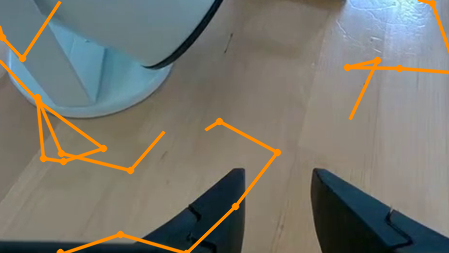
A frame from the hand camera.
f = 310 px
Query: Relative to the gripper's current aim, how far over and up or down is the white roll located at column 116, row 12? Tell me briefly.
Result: Shift 6.3 centimeters to the left and 5.8 centimeters up.
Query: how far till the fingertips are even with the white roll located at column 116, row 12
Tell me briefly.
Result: Something like 4.2 centimeters.
